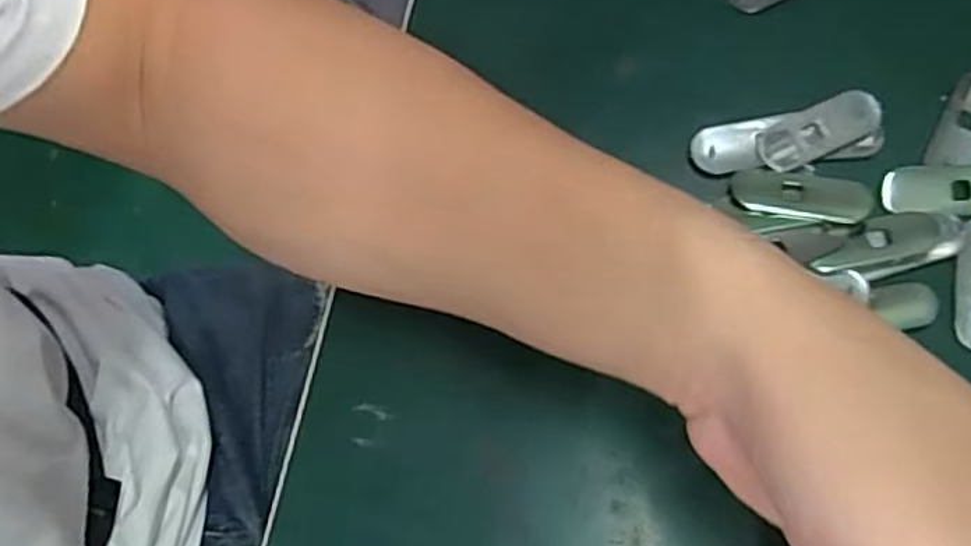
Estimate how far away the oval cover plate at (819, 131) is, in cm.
30.7
